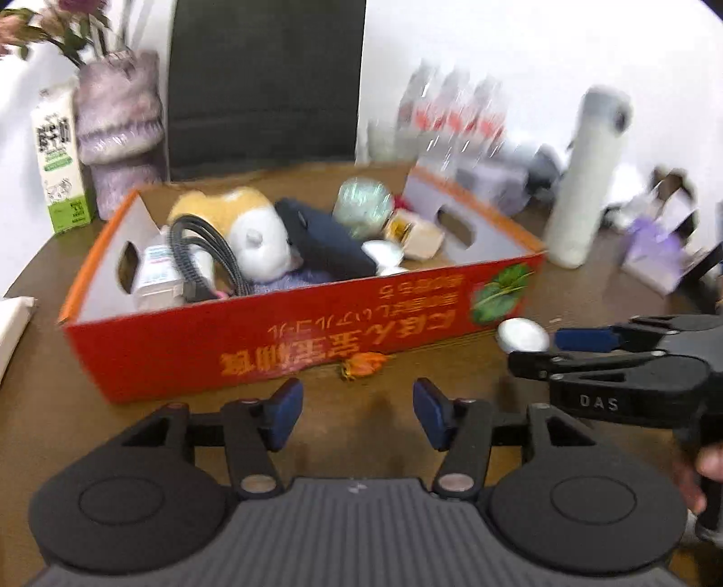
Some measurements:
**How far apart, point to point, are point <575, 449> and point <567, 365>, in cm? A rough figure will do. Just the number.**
11

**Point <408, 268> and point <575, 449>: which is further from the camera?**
point <408, 268>

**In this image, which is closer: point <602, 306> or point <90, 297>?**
point <90, 297>

